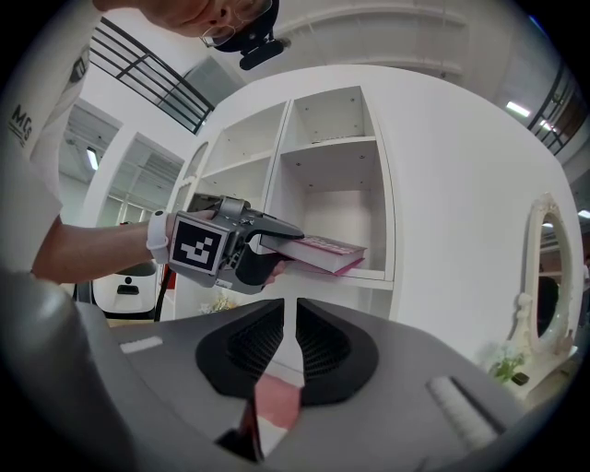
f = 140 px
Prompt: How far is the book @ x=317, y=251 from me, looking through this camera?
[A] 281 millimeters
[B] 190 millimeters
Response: B

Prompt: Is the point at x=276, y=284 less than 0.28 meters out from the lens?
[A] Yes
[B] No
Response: B

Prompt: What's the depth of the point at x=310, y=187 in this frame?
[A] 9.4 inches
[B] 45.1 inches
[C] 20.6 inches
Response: C

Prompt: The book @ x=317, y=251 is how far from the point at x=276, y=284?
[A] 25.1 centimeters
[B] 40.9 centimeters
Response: B

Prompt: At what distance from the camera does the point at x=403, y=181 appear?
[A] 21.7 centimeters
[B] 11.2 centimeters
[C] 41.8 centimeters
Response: C

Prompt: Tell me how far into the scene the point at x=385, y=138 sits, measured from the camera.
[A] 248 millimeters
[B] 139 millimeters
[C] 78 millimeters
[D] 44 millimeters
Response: A

